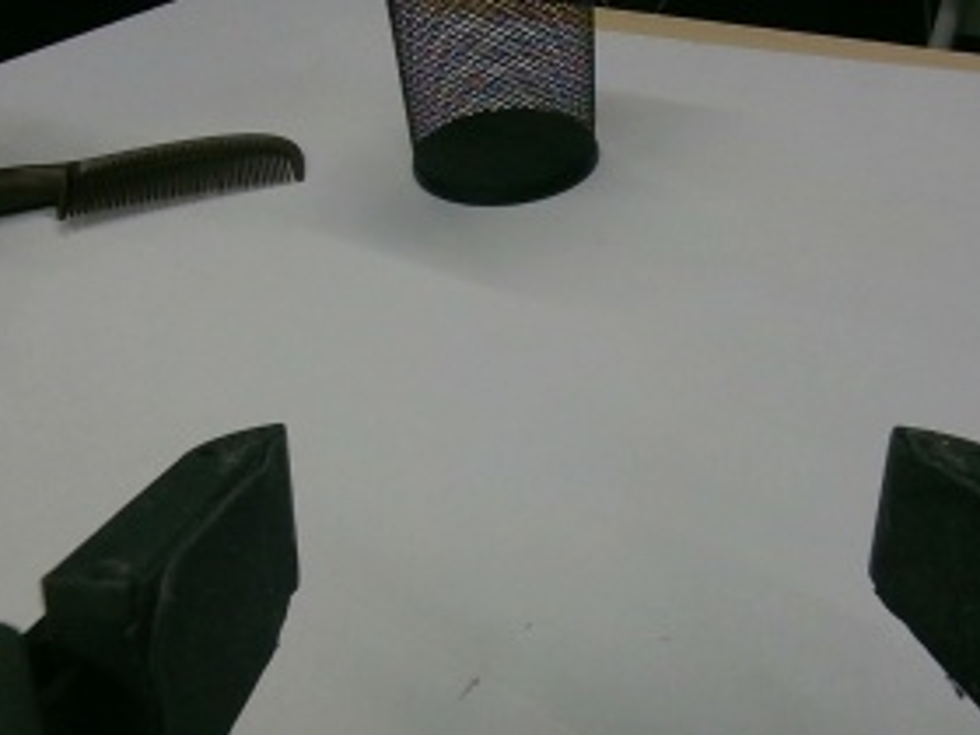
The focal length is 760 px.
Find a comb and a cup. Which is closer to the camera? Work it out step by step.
Comb: at (180, 169), depth ≈ 34.5 cm
Cup: at (491, 85), depth ≈ 28.1 cm
Comparison: 28.1 < 34.5
Closer to the camera: cup
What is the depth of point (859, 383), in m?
0.223
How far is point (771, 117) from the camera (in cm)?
35.2
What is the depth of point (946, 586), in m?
0.085
